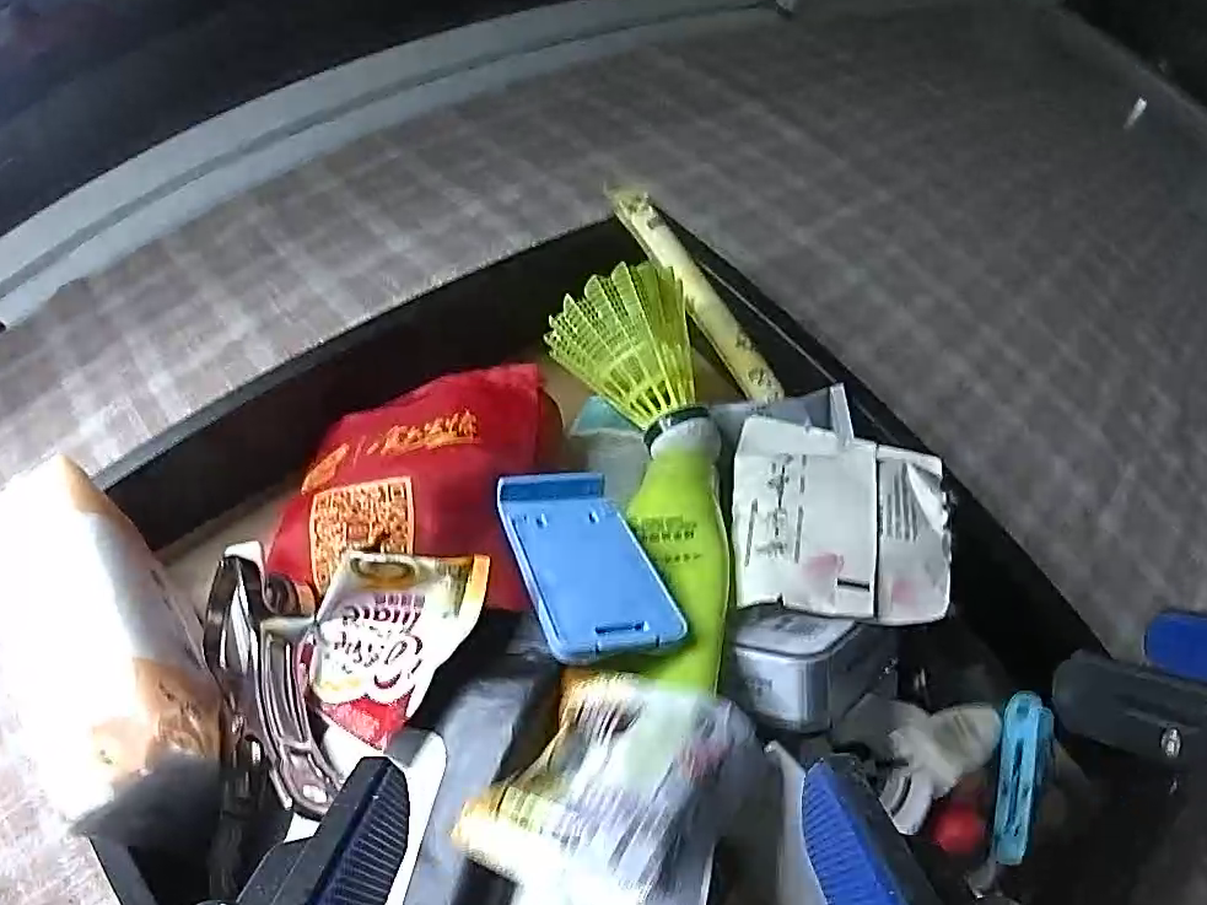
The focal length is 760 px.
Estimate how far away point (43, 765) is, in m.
0.135
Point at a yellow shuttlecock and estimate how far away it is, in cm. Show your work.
Pixel: (631, 338)
Endpoints: (581, 291), (696, 387)
Span in the image = √((696 - 581)² + (387 - 291)²) = 150 px
Actual span ≈ 5.1 cm
Depth = focal length × actual span / span in the image = 760 × 5.1 / 150 = 25.8 cm
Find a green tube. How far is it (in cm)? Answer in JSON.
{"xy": [683, 556], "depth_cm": 20.0}
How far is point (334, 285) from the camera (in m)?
0.309
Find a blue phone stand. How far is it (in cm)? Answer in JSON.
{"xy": [580, 556], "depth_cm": 19.0}
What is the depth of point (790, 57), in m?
0.473
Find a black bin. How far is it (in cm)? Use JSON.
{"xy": [226, 459], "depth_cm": 23.6}
